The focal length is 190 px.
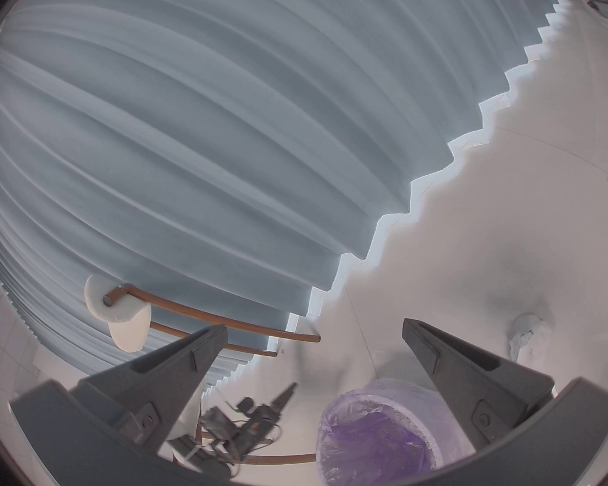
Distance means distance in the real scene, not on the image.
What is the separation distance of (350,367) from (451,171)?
681 millimetres

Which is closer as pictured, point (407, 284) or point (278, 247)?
point (407, 284)

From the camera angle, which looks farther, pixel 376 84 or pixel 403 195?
pixel 403 195

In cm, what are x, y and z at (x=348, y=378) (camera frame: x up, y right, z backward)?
(-41.6, 13.1, -51.0)

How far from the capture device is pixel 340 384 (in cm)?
51.9

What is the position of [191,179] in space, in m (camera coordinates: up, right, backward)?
(0.171, -0.312, -0.472)

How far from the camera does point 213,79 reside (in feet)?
1.058

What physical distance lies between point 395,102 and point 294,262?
54.7cm

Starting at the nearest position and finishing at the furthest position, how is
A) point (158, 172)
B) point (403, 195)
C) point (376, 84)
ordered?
point (376, 84) → point (158, 172) → point (403, 195)

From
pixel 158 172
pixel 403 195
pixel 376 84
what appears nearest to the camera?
pixel 376 84

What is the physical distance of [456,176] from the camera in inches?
17.53

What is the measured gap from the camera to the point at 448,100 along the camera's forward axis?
34.6cm

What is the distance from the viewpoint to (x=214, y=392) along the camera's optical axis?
4.341 feet

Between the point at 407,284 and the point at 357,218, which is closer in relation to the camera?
the point at 407,284

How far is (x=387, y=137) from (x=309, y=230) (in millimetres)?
355

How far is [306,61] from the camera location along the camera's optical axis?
0.322 m

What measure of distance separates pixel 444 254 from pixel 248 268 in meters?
0.614

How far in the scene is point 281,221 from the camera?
60.2 centimetres

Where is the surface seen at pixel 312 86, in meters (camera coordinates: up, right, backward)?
(0.364, 0.014, -0.366)

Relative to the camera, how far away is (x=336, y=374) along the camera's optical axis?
21.88 inches

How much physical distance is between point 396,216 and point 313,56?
0.533 m

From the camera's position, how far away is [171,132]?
33.8 cm

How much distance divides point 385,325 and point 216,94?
743 millimetres
